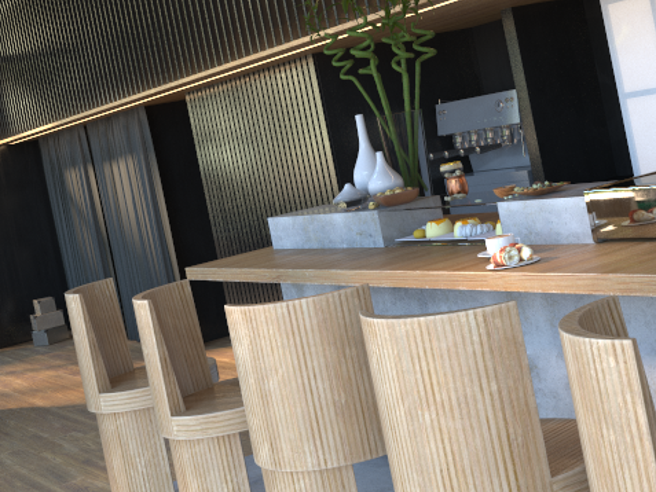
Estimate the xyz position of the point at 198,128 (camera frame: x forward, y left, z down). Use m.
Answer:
(9.06, 0.96, -0.88)

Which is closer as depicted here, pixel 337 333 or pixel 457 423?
pixel 457 423

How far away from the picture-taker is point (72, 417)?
27.2 feet

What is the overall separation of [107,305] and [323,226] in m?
0.98

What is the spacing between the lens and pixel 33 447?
24.9ft

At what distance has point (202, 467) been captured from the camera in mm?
4203

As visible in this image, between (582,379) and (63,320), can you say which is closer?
(582,379)

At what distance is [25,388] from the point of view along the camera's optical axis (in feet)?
32.3

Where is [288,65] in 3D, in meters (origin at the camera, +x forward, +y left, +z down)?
(7.64, 0.25, -1.14)

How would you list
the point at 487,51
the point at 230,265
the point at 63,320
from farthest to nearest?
1. the point at 63,320
2. the point at 487,51
3. the point at 230,265

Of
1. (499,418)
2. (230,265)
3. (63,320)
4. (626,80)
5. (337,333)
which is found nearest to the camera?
(499,418)

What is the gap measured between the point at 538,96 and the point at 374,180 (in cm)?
206

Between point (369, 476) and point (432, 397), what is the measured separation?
7.76 ft

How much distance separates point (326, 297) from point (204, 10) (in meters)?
4.36

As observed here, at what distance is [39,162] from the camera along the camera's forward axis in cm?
1274

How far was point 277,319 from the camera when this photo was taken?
3.45m

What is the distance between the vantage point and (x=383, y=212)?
4.90 metres

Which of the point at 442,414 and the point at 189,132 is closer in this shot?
the point at 442,414

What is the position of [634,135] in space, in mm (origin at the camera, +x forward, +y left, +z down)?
(5882, -1486, -537)

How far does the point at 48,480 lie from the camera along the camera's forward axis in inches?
264

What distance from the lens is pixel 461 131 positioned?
24.3ft

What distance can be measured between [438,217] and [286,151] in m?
3.46

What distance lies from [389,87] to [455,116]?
48cm
